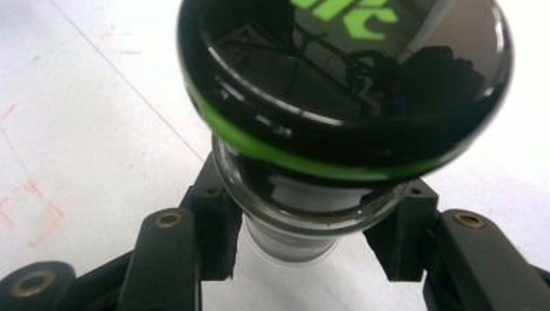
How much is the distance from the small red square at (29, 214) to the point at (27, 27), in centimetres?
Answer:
roughly 19.3cm
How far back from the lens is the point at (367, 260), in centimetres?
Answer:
roughly 16.7cm
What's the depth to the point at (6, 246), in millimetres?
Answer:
roughly 184mm
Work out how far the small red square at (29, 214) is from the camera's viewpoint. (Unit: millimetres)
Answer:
roughly 193mm
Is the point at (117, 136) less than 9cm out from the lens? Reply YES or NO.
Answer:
NO
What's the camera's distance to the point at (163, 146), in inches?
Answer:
roughly 8.2in
